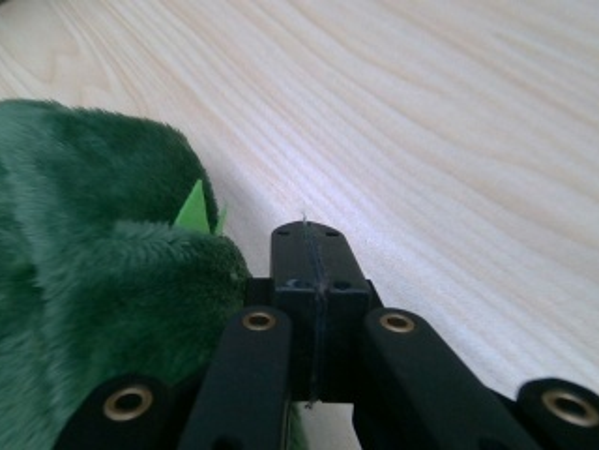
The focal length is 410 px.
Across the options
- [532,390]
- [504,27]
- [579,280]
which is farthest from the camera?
[504,27]

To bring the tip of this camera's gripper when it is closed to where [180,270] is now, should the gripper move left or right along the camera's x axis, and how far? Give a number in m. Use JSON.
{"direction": "left", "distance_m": 0.026}

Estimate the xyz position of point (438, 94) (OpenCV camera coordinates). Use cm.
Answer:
(6.4, -6.0, 19.4)

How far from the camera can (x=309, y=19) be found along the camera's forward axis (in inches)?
8.77

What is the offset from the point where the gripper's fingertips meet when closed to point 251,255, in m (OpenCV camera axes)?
(-0.018, 0.006, 0.050)

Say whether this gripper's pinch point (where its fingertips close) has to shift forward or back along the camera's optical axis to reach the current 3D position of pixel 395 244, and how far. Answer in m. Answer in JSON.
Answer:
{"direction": "forward", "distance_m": 0.049}

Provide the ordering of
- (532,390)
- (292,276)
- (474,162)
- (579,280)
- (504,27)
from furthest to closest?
(504,27), (474,162), (579,280), (292,276), (532,390)

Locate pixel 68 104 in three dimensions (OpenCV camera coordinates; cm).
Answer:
(-12.2, -6.4, 20.5)

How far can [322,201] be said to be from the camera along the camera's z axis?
172 mm

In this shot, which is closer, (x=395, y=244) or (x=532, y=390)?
(x=532, y=390)

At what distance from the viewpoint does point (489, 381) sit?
5.48 inches

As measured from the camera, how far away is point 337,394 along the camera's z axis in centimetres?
7.9

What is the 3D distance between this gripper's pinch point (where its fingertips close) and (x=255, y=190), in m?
0.069

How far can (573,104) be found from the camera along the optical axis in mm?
188

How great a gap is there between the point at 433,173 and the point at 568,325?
2.84 inches

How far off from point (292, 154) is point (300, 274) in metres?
0.110

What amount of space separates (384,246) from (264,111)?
8.7cm

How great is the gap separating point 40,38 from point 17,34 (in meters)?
0.018

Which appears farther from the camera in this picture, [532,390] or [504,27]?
[504,27]

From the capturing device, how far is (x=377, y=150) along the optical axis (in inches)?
7.16

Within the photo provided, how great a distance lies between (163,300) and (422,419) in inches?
2.35

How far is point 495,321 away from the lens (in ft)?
0.484

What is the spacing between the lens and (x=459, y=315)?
0.149m

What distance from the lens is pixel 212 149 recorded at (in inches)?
7.35

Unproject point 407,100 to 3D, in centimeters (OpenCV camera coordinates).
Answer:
(4.9, -5.8, 19.4)

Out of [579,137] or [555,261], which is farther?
[579,137]

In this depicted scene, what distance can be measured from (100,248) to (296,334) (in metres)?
0.049
